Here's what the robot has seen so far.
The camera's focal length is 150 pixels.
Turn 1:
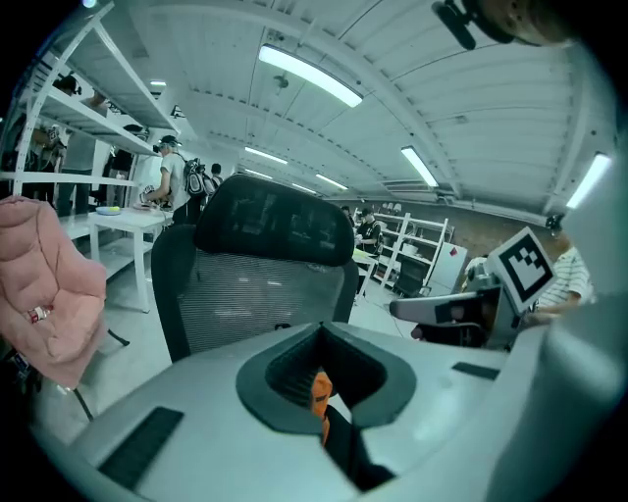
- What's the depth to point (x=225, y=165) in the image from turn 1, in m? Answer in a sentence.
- The z-distance from the camera to point (x=225, y=165) in the image from turn 1 is 4.28 meters.
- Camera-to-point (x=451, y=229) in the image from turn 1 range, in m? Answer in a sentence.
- Measured from the camera, point (x=451, y=229) in the image from turn 1 is 2.82 meters away.
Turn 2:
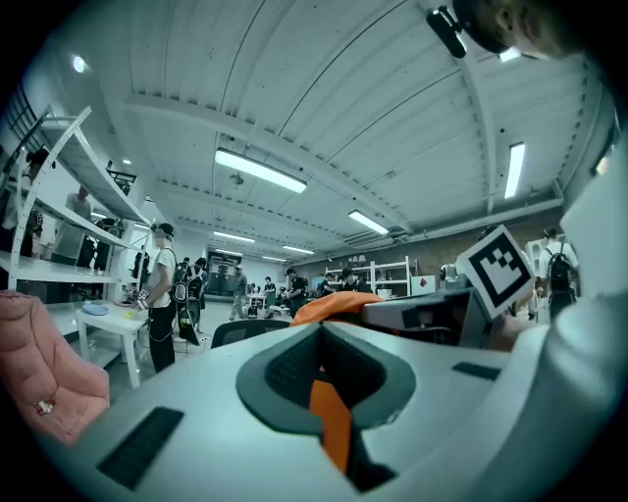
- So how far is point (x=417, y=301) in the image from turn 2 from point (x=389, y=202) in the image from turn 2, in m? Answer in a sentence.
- Point (x=417, y=301) in the image from turn 2 and point (x=389, y=202) in the image from turn 2 are 3.14 meters apart.
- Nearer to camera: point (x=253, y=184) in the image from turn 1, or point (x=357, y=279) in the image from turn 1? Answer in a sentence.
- Of point (x=253, y=184) in the image from turn 1 and point (x=357, y=279) in the image from turn 1, the lower depth value goes to point (x=253, y=184) in the image from turn 1.
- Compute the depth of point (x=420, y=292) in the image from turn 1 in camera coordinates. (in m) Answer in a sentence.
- In camera coordinates, point (x=420, y=292) in the image from turn 1 has a depth of 2.22 meters.
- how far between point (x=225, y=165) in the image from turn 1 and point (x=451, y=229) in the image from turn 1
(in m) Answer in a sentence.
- The actual distance between point (x=225, y=165) in the image from turn 1 and point (x=451, y=229) in the image from turn 1 is close to 7.01 meters.
